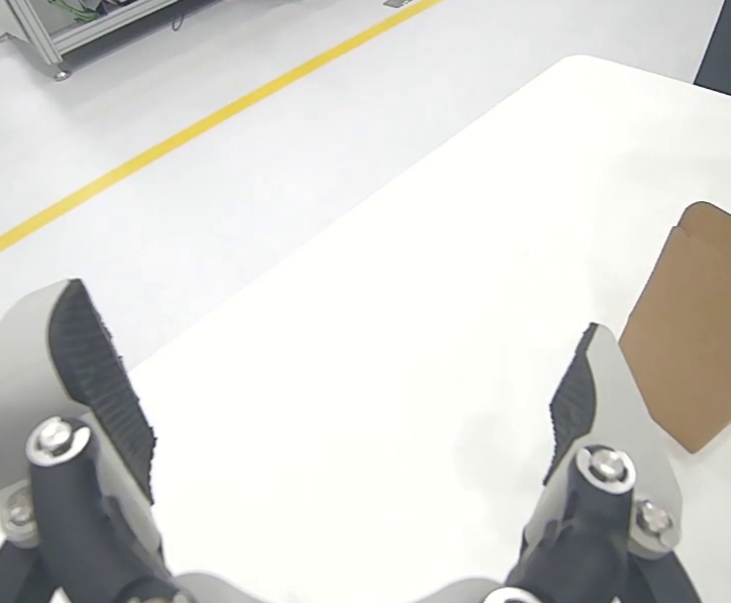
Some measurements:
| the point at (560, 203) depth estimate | 51.6 centimetres |
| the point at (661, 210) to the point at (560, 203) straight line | 9.5 centimetres |
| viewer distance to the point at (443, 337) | 43.5 centimetres |
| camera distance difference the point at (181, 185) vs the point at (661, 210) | 123.1 centimetres |
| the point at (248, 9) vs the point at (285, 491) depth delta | 226.9 centimetres |
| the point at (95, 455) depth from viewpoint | 7.3 centimetres |
